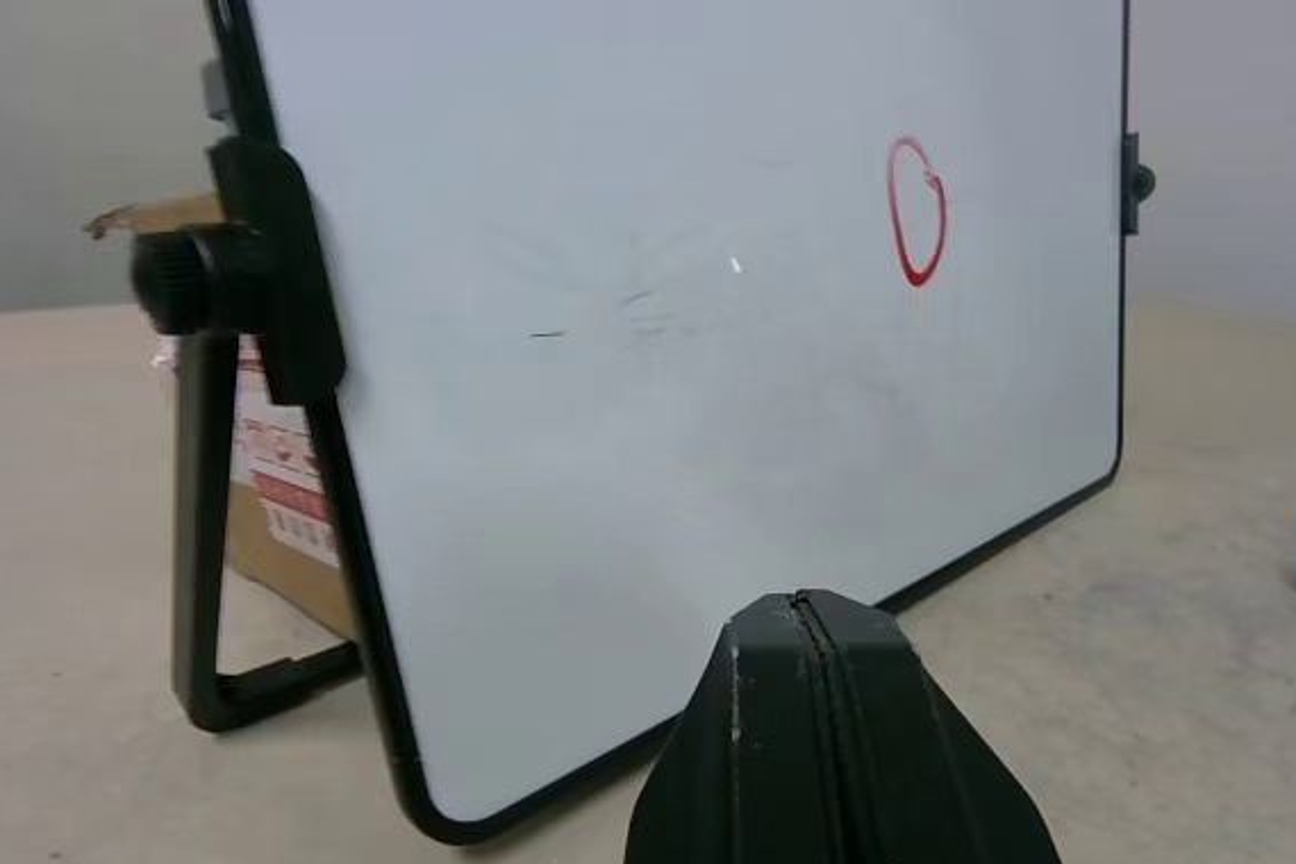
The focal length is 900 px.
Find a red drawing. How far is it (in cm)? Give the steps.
Pixel: (917, 273)
Edges: (918, 139), (918, 285)
Span in the image = 285 - 139 = 146 px
Physical span: about 3.6 cm
Depth = focal length * physical span / span in the image = 900 * 3.6 / 146 = 22.2 cm
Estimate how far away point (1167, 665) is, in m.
0.23
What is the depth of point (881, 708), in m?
0.07
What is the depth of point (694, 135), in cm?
17.5
